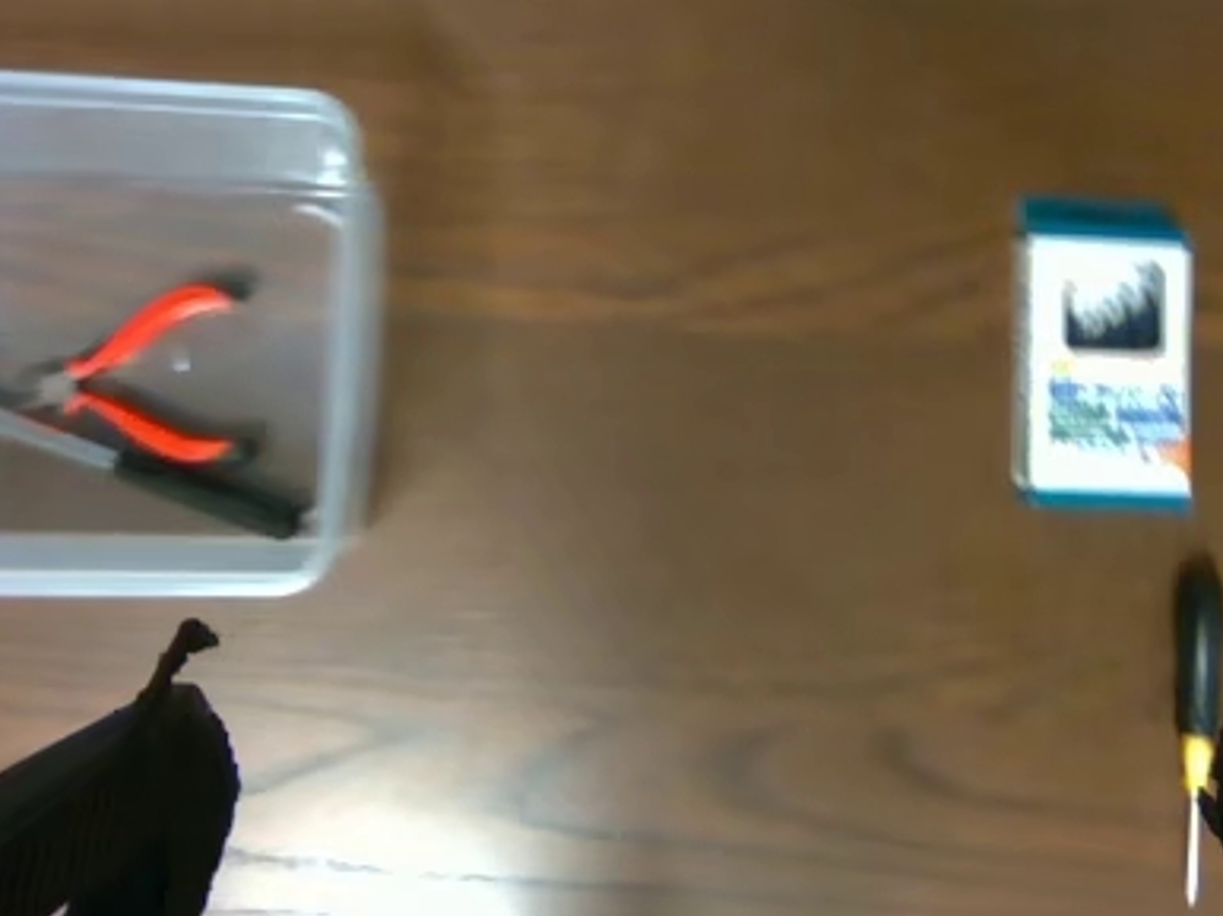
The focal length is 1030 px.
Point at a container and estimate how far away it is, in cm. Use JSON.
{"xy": [14, 194], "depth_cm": 46.0}
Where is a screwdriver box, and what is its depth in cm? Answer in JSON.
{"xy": [1107, 258], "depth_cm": 47.7}
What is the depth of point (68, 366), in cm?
45.5
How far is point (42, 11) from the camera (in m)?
0.469
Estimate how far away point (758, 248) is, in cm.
48.7
